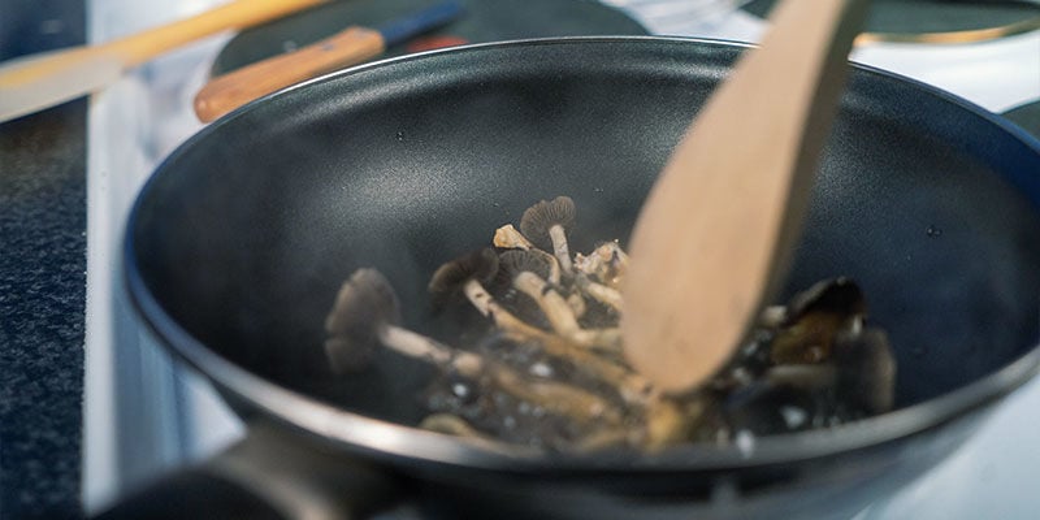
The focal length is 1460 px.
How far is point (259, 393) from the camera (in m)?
0.311
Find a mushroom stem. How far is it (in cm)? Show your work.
Location: (499, 375)
Endpoints: (377, 333), (619, 419)
Apparent size = √((619 - 377)² + (419 - 333)²) = 257 px
True size ≈ 7.0 cm
Distance = focal length · true size / apparent size = 1460 · 7.0 / 257 = 39.8 cm
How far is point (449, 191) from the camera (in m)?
0.470
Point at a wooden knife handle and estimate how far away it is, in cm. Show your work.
Location: (286, 70)
Endpoints: (195, 105), (381, 35)
Apparent size = √((381 - 195)² + (105 - 35)²) = 199 px
True size ≈ 7.6 cm
Distance = focal length · true size / apparent size = 1460 · 7.6 / 199 = 55.8 cm
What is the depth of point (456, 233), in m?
0.467
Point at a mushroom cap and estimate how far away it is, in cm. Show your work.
Location: (359, 320)
Endpoints: (337, 372), (378, 272)
Apparent size = √((378 - 337)² + (372 - 272)²) = 108 px
True size ≈ 3.1 cm
Distance = focal length · true size / apparent size = 1460 · 3.1 / 108 = 41.9 cm
